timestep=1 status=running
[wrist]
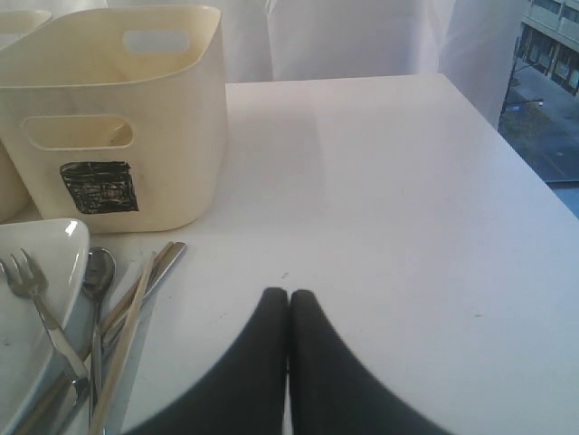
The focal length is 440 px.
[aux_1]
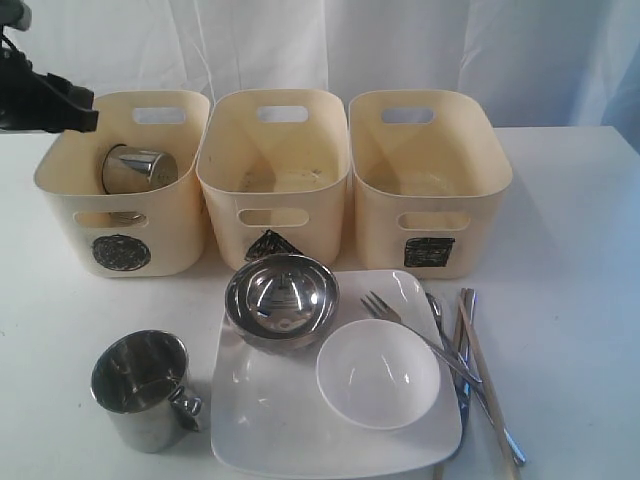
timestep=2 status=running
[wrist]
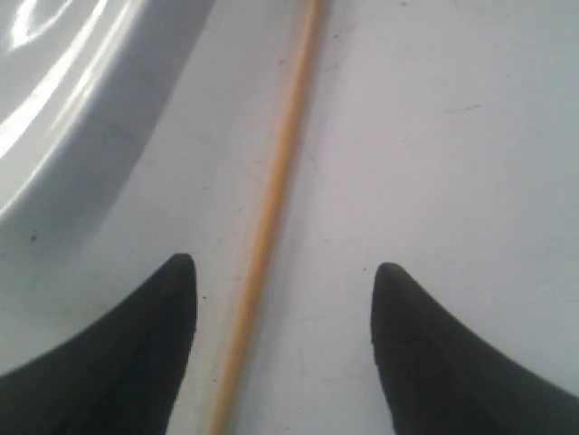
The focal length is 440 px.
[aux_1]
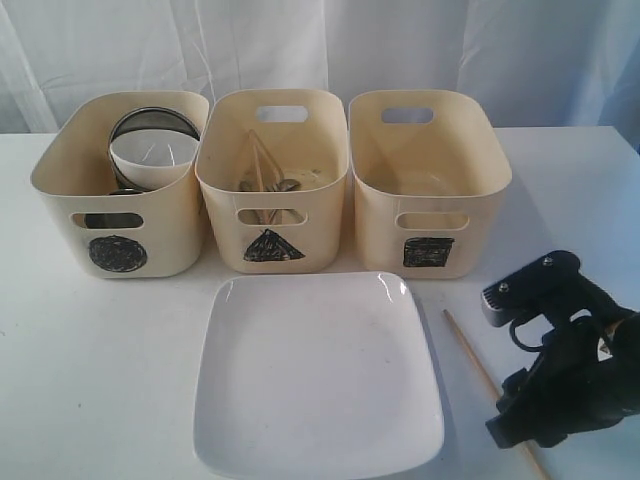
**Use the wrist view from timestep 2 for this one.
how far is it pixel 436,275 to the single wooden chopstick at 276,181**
roughly 7.0 centimeters

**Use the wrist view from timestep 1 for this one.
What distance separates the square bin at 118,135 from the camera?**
roughly 54.5 centimeters

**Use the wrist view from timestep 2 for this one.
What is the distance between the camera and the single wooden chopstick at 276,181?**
roughly 16.8 centimeters

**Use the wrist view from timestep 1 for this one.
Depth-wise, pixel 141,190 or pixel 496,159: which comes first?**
pixel 141,190

